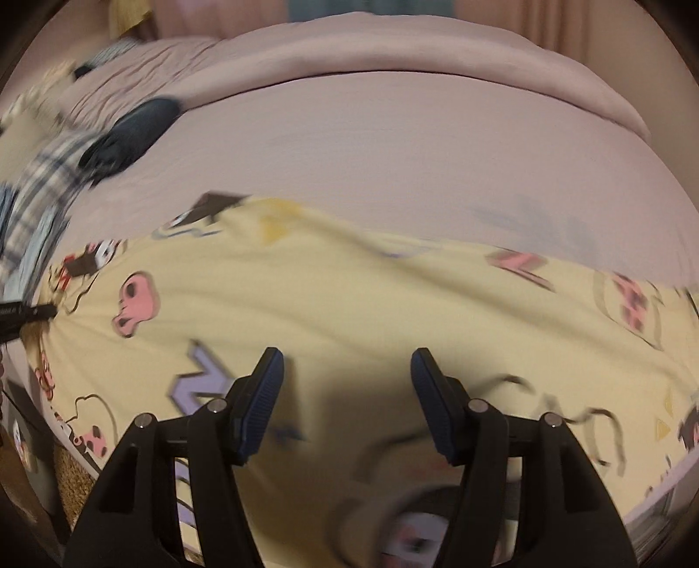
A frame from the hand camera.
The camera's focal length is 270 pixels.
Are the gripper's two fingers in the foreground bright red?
No, the gripper's fingers are dark, close to black.
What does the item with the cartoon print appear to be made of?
It appears to be made of soft woven fabric.
From this vantage point, how far off is the point seen at (x=350, y=297)? Tell me briefly.
Somewhere near 0.134 meters.
From the camera's viewpoint, is the spot at (x=353, y=242) closer in than the spot at (x=354, y=188)? Reply YES or NO.
YES
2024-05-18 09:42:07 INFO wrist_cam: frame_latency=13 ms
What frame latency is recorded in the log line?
The recorded frame latency is 13 ms.
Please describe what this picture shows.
The picture shows a bed with pale pinkish bedding and a yellow, cartoon-patterned cloth spread over the near part, with folded fabrics to the left and a dark two-fingered gripper in the foreground.
